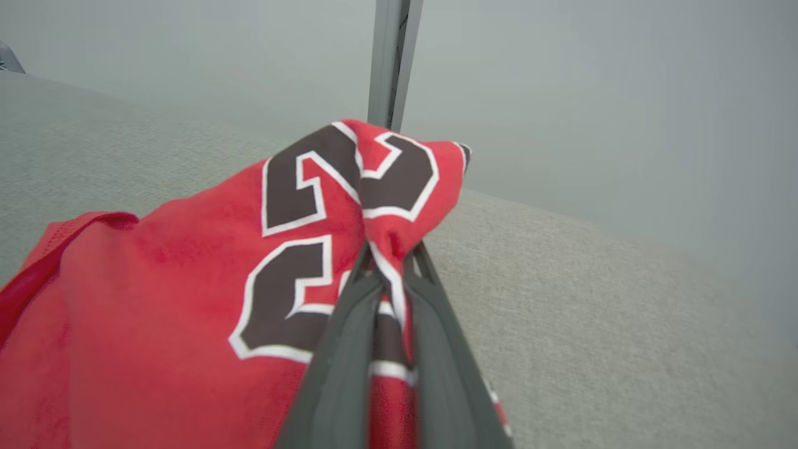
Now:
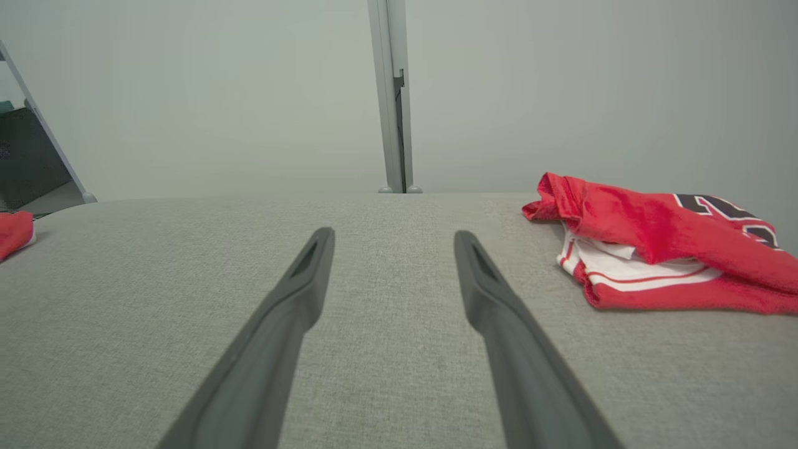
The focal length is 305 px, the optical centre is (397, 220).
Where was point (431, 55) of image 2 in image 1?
out of view
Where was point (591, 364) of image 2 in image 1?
out of view
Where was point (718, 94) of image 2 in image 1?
out of view
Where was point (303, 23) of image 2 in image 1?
out of view
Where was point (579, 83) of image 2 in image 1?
[660, 61]
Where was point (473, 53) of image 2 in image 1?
out of view
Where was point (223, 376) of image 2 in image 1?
on the gripper
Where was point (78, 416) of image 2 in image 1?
out of view
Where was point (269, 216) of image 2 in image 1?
[128, 158]
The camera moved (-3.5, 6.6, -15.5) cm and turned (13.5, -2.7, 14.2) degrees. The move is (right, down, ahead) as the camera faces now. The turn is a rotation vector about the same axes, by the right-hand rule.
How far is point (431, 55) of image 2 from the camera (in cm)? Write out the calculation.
In image 1: out of view, so can't triangulate
Depth ≈ 58.7 cm
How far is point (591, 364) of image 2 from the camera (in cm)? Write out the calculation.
In image 1: out of view, so can't triangulate
Depth ≈ 19.2 cm
